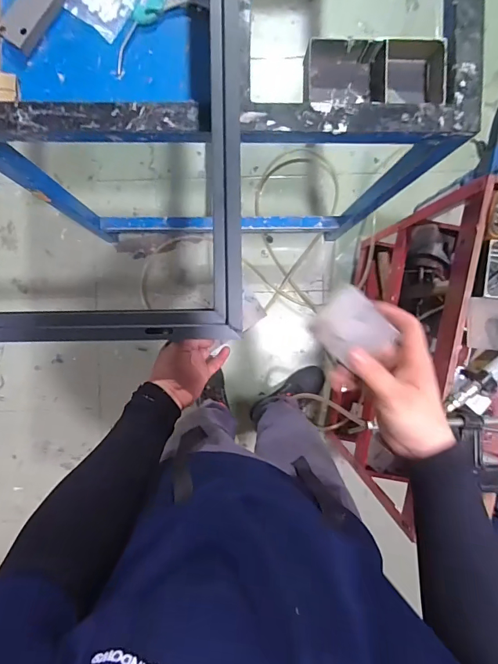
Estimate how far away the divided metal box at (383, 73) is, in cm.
60.2
